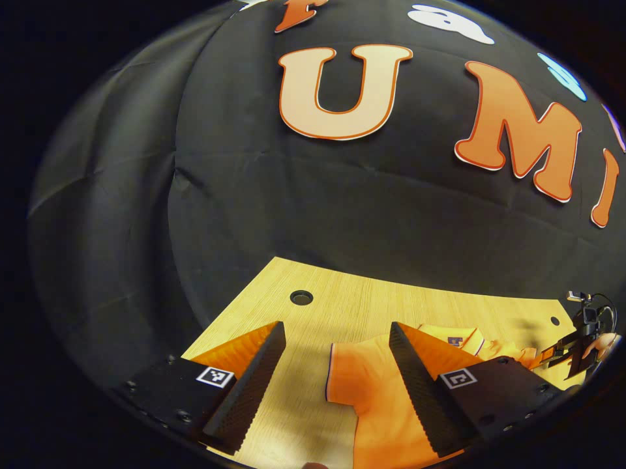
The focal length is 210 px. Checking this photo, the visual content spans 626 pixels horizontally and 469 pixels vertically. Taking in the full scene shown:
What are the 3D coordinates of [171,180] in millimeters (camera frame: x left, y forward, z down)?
(447, 519, -191)

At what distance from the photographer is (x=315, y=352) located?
13.38 inches

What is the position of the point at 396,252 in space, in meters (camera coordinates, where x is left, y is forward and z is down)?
(-0.212, 0.501, 0.052)

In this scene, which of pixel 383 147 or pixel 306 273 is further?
pixel 306 273

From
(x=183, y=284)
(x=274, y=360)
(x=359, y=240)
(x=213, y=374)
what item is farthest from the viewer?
(x=183, y=284)

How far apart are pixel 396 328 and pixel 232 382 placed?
121mm

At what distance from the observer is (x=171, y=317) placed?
583 millimetres

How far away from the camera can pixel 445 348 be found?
3.55 inches

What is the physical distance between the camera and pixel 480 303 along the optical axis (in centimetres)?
43.7

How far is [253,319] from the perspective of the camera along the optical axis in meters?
0.41

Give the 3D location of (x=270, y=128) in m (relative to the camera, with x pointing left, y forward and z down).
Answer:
(0.114, 0.458, -0.302)

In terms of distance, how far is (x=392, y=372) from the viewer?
276mm

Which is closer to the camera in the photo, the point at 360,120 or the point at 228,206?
the point at 360,120

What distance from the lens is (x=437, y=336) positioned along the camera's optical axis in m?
0.35

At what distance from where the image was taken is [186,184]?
52.8 centimetres

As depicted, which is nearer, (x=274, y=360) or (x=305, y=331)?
(x=274, y=360)

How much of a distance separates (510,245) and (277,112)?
71.0cm

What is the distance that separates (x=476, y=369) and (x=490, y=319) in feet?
1.80

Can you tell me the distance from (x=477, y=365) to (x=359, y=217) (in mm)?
454

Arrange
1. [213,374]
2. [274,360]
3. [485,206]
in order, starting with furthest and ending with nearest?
[485,206]
[274,360]
[213,374]

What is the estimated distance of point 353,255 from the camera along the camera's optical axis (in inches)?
21.79

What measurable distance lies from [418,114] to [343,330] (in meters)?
0.54

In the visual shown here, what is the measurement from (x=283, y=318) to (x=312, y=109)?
21.12 inches
